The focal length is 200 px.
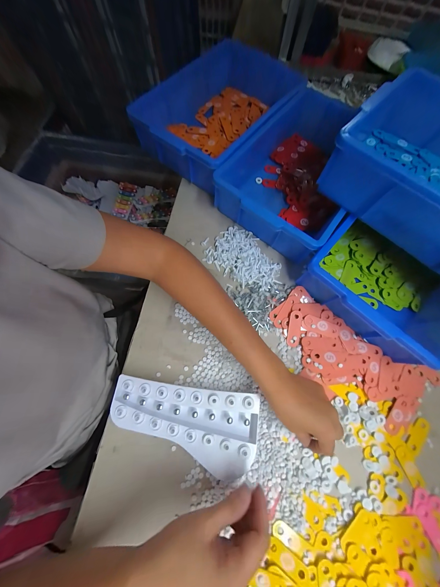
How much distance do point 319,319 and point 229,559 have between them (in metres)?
0.334

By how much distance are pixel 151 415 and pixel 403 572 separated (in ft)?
1.393

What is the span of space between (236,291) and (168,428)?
25.8 centimetres

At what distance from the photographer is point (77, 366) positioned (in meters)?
0.295

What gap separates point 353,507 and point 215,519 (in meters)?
0.241

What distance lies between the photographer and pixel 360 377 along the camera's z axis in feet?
1.144

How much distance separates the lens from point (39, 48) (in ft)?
2.243

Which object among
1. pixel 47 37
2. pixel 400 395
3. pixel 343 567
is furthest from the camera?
pixel 47 37

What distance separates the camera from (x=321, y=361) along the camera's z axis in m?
0.355

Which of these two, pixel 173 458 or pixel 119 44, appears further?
pixel 119 44

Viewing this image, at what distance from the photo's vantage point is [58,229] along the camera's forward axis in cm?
19.3

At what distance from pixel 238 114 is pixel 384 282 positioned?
569 millimetres

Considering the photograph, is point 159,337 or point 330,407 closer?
point 330,407

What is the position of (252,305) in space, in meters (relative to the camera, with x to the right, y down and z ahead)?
(0.064, 0.023, 0.385)

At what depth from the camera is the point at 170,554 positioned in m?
0.196

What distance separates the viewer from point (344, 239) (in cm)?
43.0

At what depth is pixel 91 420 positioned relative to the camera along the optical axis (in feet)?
1.210

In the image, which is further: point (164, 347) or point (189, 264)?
point (164, 347)

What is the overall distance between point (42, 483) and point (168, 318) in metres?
0.476

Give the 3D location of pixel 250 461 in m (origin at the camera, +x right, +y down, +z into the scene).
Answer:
(0.044, 0.244, 0.286)

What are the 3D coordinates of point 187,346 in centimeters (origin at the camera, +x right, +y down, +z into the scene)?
(-6.1, 9.8, 36.5)

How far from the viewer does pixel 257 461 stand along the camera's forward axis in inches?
12.28

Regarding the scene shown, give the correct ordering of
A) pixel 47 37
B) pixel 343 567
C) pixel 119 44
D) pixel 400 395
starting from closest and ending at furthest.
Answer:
1. pixel 343 567
2. pixel 400 395
3. pixel 119 44
4. pixel 47 37
